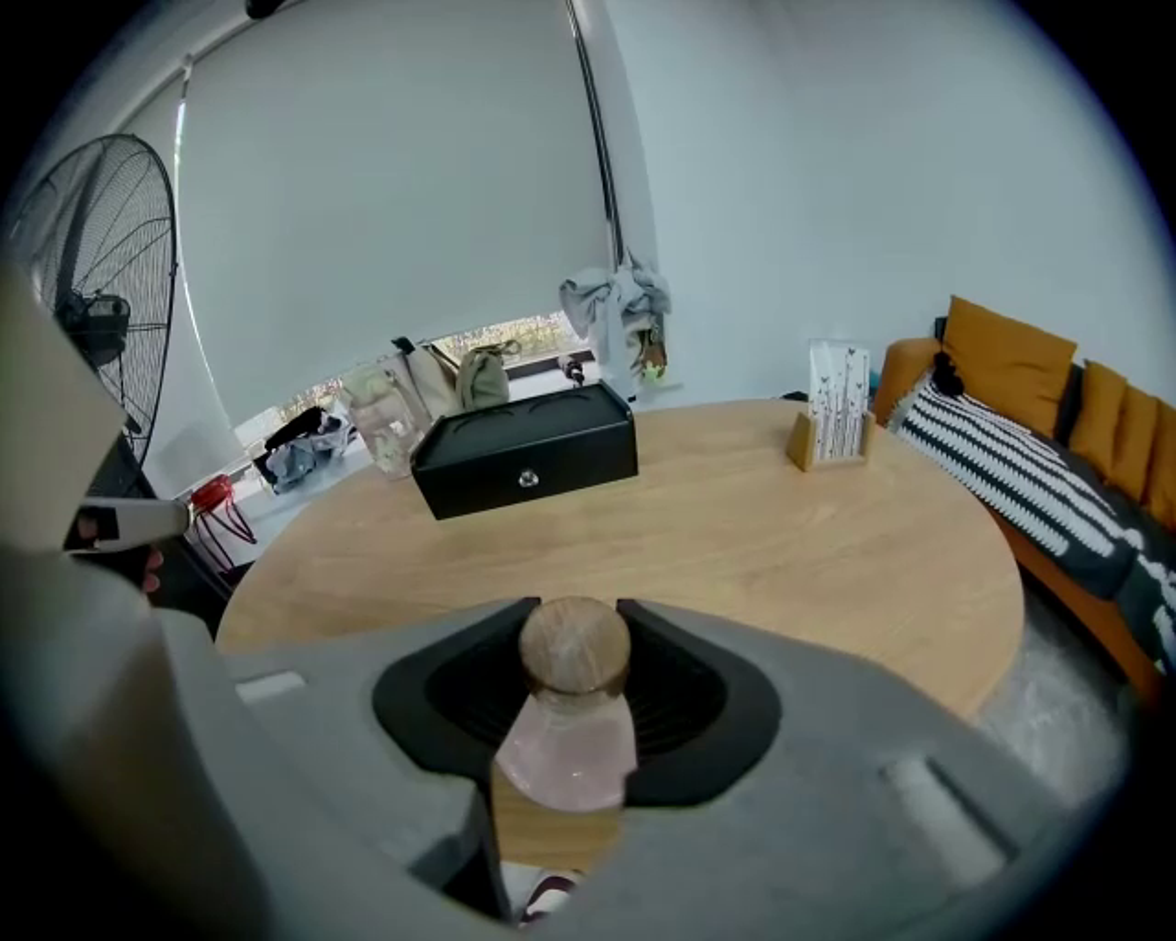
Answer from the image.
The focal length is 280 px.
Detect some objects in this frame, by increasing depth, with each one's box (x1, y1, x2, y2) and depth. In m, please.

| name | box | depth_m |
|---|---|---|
| wooden card holder | [786, 412, 876, 472] | 0.267 |
| black box | [412, 384, 638, 518] | 0.281 |
| green bag | [456, 340, 522, 412] | 0.763 |
| gray cloth | [559, 254, 671, 397] | 0.786 |

